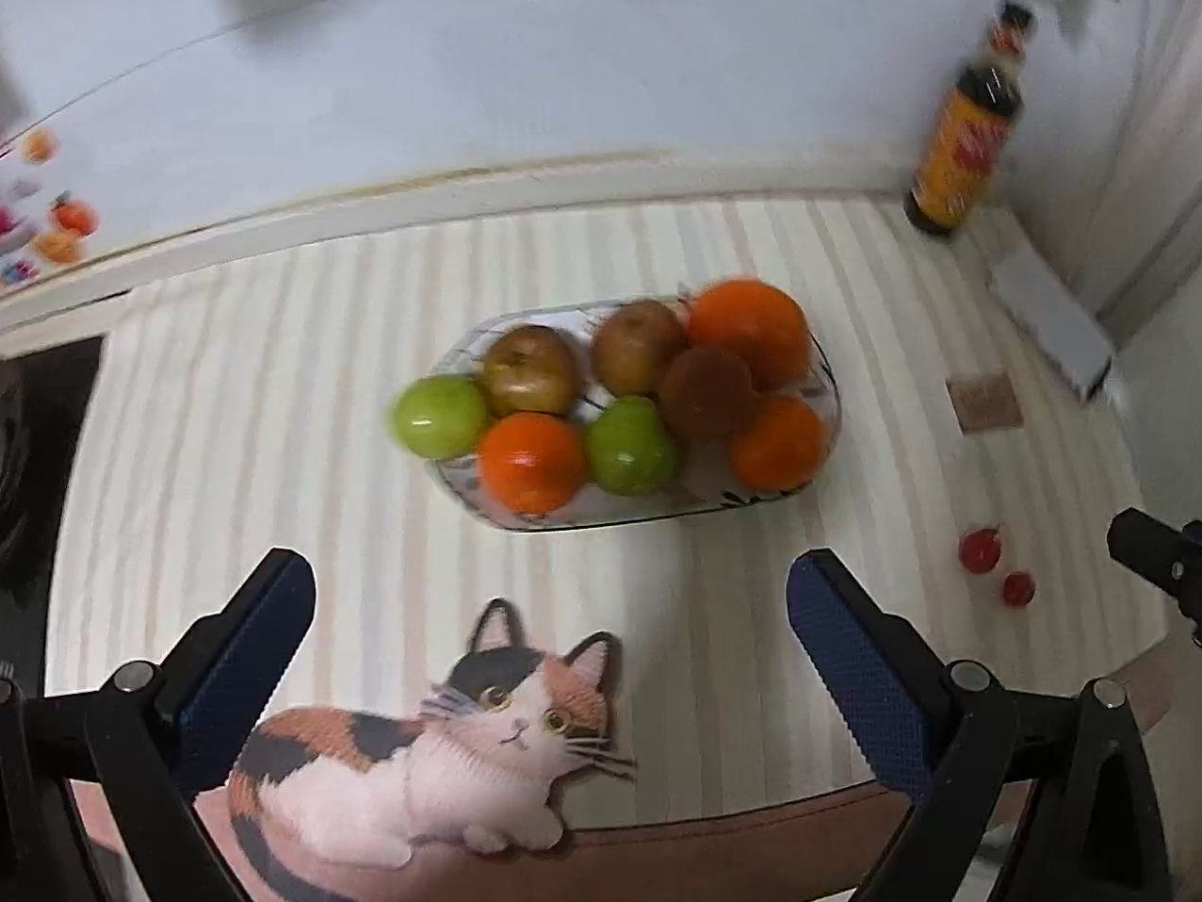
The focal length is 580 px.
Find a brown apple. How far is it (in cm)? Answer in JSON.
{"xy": [530, 370], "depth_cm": 34.7}
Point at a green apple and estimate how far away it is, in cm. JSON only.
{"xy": [629, 448], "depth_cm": 32.5}
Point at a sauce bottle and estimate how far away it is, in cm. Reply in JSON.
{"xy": [980, 111], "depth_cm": 32.7}
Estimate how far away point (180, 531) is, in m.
0.379
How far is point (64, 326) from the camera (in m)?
0.504
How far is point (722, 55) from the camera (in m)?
0.374
